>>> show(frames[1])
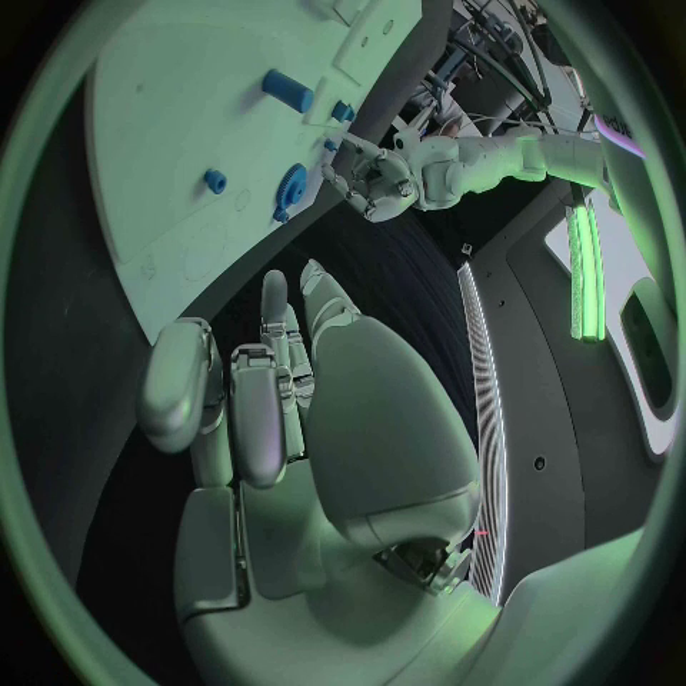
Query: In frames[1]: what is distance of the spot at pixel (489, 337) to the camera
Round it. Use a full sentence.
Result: As far as I can tell, the spot at pixel (489, 337) is 2.0 m from the camera.
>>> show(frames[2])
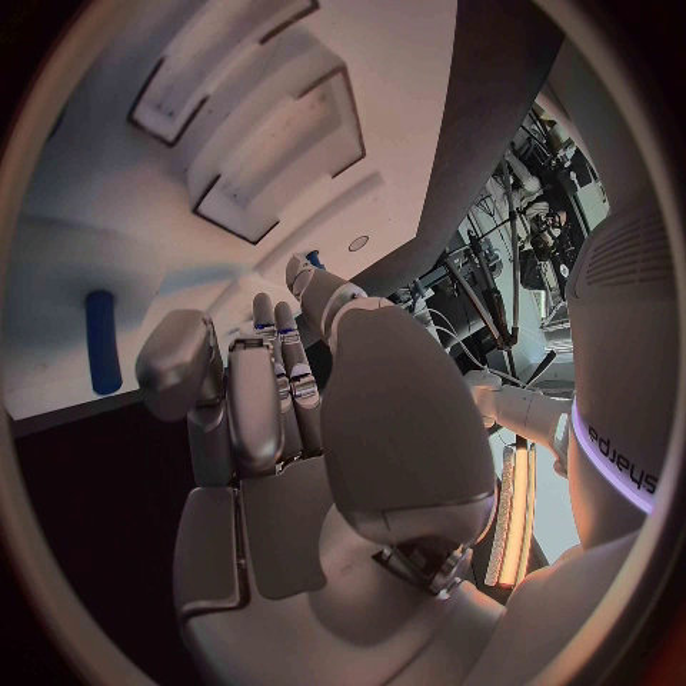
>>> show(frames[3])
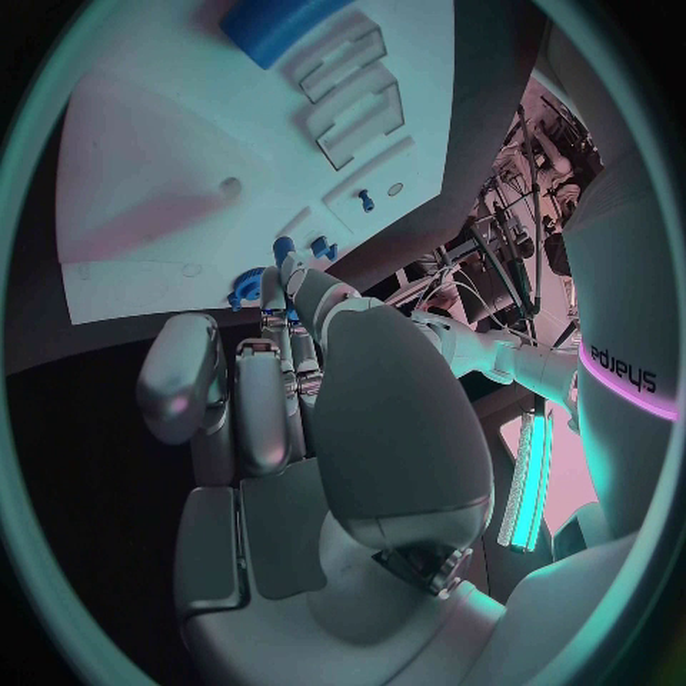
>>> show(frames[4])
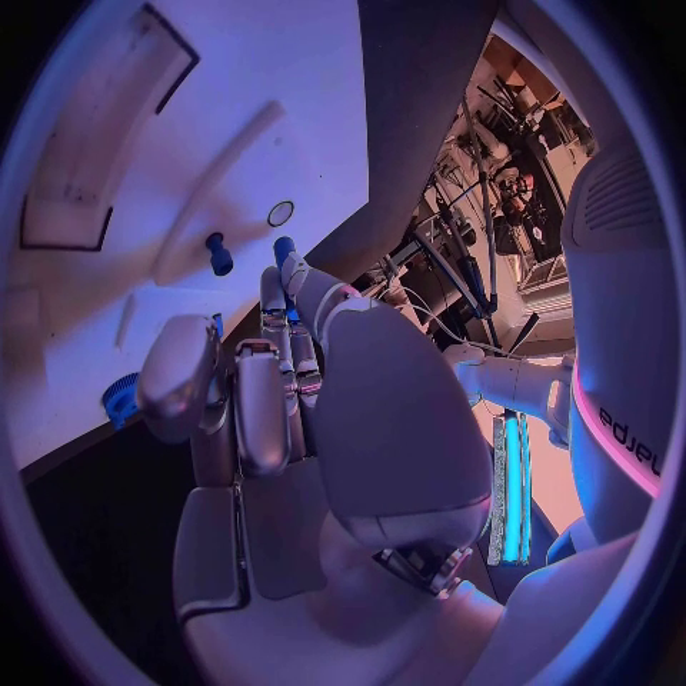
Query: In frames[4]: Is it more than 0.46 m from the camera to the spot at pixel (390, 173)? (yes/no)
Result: no
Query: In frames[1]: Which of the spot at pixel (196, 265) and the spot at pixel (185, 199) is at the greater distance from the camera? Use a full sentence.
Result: Between the spot at pixel (196, 265) and the spot at pixel (185, 199), the greater distance from the camera belongs to the spot at pixel (196, 265).
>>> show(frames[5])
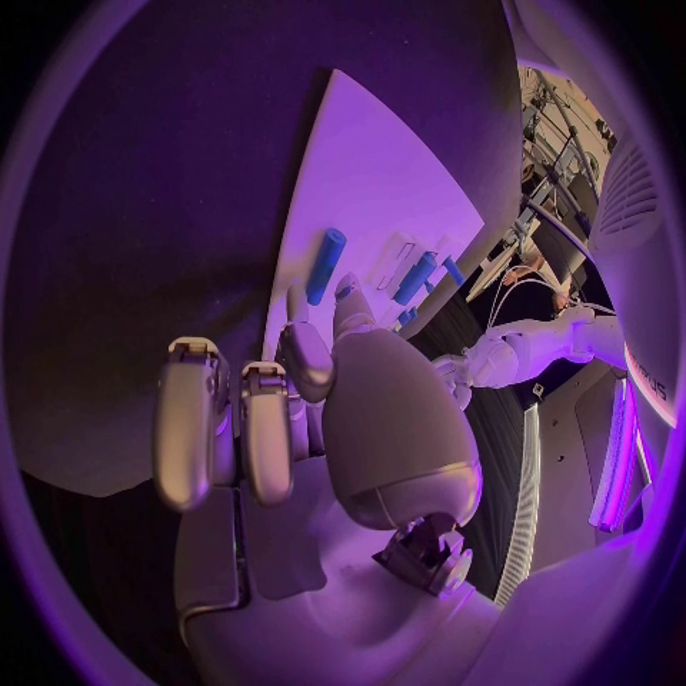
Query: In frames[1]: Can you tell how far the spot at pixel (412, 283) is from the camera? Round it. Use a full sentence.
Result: Along the camera's viewing axis, the spot at pixel (412, 283) is 1.5 m out.
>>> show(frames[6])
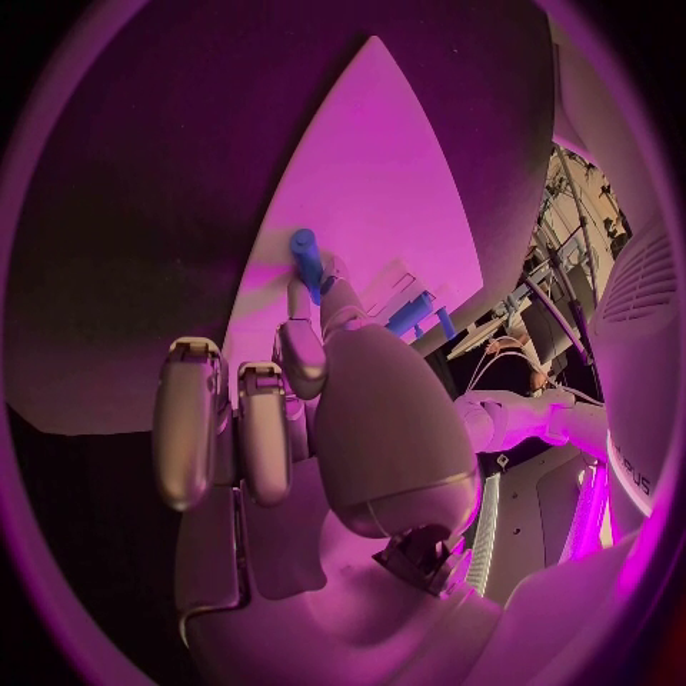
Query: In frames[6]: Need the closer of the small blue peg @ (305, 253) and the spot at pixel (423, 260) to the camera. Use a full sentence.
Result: Measured from the camera, the closer of the small blue peg @ (305, 253) and the spot at pixel (423, 260) is the small blue peg @ (305, 253).
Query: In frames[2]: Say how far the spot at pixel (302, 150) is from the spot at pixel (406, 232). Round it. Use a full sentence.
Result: The real-world distance between the spot at pixel (302, 150) and the spot at pixel (406, 232) is approximately 0.2 m.
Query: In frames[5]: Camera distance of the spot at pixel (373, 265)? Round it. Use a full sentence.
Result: The z-distance from the camera to the spot at pixel (373, 265) is 0.2 m.
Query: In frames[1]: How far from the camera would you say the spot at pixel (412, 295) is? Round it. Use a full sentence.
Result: From where the picture was taken, the spot at pixel (412, 295) is about 1.5 m away.
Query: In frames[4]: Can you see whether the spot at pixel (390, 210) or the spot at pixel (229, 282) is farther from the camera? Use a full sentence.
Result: Comparing the spot at pixel (229, 282) and the spot at pixel (390, 210), the more distant object is the spot at pixel (390, 210).
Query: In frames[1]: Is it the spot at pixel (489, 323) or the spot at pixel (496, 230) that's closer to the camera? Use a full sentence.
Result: Of the two, the spot at pixel (489, 323) and the spot at pixel (496, 230), the one nearest the camera is the spot at pixel (489, 323).
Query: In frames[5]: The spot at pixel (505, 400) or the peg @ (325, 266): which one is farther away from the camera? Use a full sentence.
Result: Of the spot at pixel (505, 400) and the peg @ (325, 266), the more remote from the camera is the spot at pixel (505, 400).
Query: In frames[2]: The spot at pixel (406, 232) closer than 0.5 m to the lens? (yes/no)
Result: yes
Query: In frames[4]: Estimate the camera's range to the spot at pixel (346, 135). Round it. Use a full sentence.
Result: The distance between the lens and the spot at pixel (346, 135) is 0.1 m.
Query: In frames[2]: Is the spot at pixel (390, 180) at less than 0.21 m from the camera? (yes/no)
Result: yes
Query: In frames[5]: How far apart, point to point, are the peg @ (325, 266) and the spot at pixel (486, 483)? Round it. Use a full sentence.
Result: As the crow flies, the peg @ (325, 266) to the spot at pixel (486, 483) is 1.9 m.
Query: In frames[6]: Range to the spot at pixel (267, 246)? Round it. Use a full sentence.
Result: The scene depth at the spot at pixel (267, 246) is 0.1 m.
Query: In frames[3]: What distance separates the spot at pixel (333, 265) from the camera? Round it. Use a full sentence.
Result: The spot at pixel (333, 265) has a depth from the camera of 0.4 m.
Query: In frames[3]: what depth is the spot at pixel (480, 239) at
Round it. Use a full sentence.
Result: As far as I can tell, the spot at pixel (480, 239) is 0.5 m from the camera.
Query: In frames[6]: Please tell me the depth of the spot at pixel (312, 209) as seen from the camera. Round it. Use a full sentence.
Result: Measured from the camera, the spot at pixel (312, 209) is 0.1 m away.
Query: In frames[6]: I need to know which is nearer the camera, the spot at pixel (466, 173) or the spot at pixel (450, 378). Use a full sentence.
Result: Between the spot at pixel (466, 173) and the spot at pixel (450, 378), the lens is nearest to the spot at pixel (466, 173).
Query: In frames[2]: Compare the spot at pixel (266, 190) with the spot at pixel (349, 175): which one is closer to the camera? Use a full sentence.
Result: Between the spot at pixel (266, 190) and the spot at pixel (349, 175), the one that comes first in depth is the spot at pixel (266, 190).
